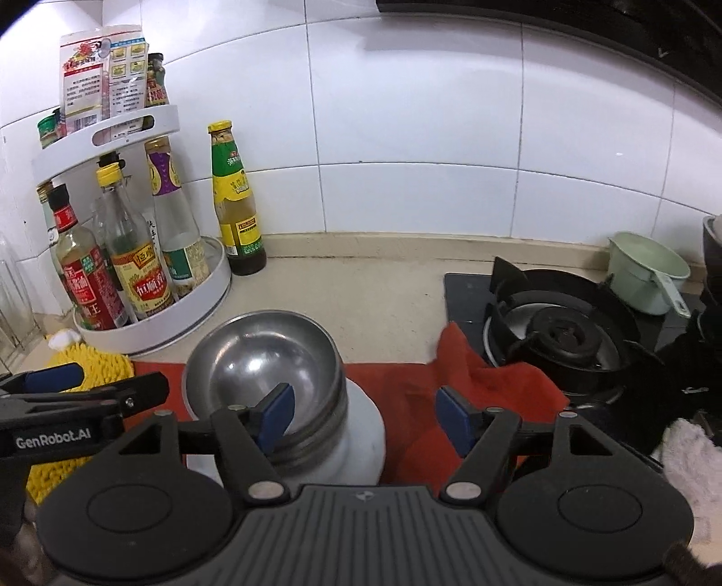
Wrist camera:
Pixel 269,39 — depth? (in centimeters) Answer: 38.1 cm.
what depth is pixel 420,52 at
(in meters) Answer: 0.379 m.
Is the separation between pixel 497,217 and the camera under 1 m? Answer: Yes.
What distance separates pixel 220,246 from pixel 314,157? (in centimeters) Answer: 21.6 cm.
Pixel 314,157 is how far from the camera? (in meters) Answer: 0.504 m.
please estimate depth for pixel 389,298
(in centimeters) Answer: 48.6 cm.
